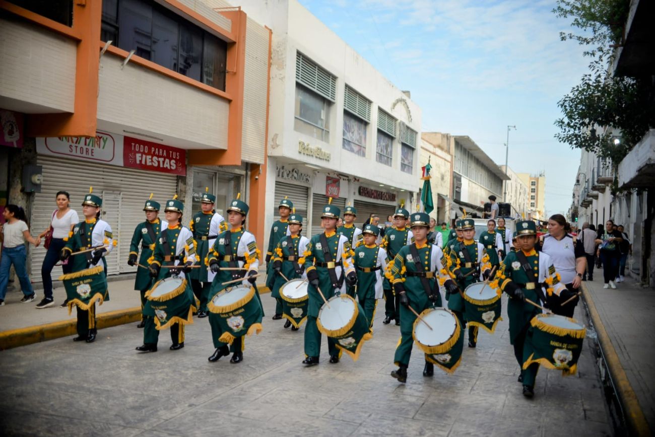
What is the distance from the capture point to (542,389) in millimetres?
6156

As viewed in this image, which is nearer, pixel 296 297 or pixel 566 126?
pixel 296 297

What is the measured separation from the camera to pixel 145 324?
7.36 m

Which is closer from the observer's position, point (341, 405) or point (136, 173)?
point (341, 405)

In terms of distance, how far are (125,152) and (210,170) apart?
3.46 metres

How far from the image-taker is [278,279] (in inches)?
395

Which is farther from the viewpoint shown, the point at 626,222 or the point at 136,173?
the point at 626,222

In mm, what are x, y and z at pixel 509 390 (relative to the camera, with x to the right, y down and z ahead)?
(1933, 1832, 6020)

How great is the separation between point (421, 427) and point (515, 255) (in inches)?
98.2

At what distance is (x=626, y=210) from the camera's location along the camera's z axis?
2408 centimetres

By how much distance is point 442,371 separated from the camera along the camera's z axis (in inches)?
268

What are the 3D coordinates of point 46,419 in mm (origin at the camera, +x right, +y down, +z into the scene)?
(-2337, 1671, 4719)

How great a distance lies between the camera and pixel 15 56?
9.52 meters

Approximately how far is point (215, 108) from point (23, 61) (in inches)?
243

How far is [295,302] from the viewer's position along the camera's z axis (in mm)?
8273

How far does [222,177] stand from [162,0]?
5.85m

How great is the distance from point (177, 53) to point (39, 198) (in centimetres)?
504

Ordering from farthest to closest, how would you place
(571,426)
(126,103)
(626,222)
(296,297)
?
(626,222), (126,103), (296,297), (571,426)

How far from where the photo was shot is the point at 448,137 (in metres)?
45.2

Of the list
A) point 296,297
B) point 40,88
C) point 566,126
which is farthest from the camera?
point 566,126

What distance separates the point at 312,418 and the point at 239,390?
3.66 feet

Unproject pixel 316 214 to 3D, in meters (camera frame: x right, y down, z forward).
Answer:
(-0.46, -0.16, 24.00)

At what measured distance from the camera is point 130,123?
40.4 ft
